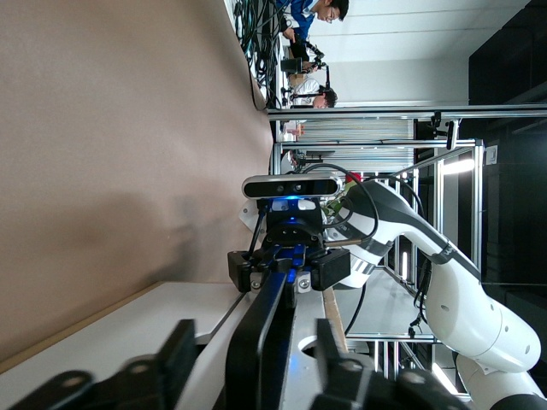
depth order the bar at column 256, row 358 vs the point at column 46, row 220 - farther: the point at column 46, row 220
